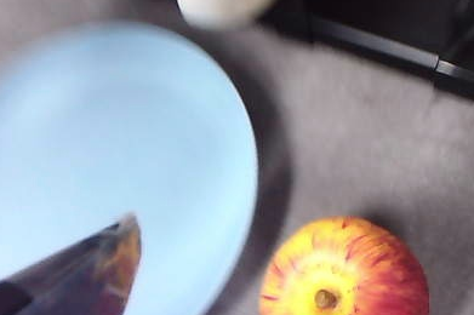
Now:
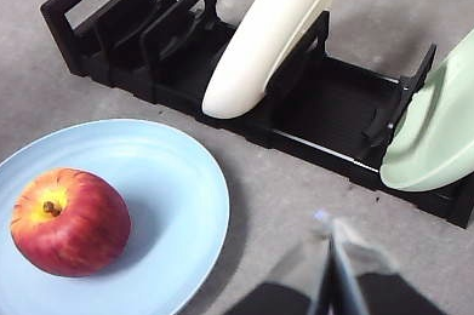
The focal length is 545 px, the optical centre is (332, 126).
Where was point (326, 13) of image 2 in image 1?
out of view
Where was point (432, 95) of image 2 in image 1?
out of view
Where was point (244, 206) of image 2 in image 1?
[284, 141]
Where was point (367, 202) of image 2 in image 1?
[464, 123]
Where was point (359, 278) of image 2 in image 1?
on the gripper
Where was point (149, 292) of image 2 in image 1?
[169, 278]
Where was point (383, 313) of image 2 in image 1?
on the gripper
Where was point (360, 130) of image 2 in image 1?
[446, 7]
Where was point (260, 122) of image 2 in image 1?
[291, 16]
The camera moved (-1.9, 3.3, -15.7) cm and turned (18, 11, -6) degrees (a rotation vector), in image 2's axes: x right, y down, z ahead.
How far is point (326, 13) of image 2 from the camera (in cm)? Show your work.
Match in image 1: out of view, so can't triangulate
Estimated depth ≈ 48.4 cm
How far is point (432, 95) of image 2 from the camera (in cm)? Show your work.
Match in image 1: out of view, so can't triangulate
Estimated depth ≈ 48.7 cm
